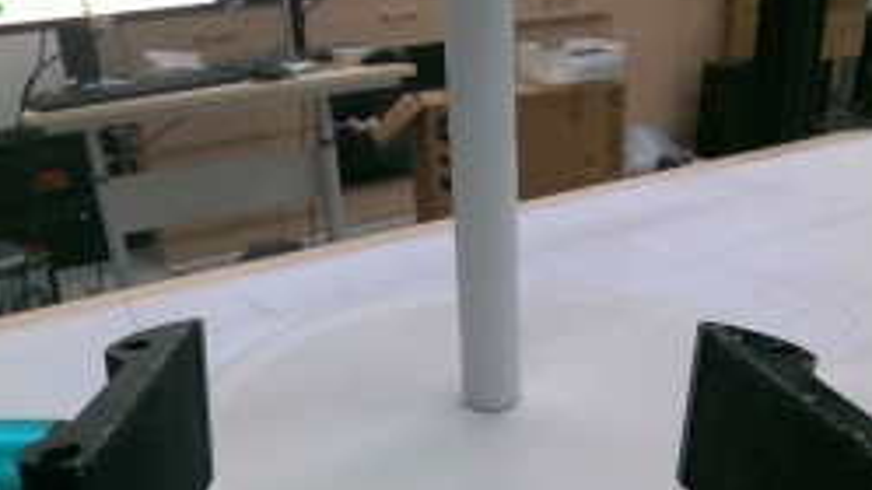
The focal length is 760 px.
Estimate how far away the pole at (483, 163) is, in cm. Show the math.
Real size ≈ 1.8 cm
Edges: (453, 164), (516, 163)
Size in the image = √((516 - 453)² + (164 - 163)²) = 63 px
Distance from the camera = focal length × real size / size in the image = 760 × 1.8 / 63 = 21.7 cm
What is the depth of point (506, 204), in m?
0.220
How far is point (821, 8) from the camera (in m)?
1.276
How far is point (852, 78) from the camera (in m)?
3.372
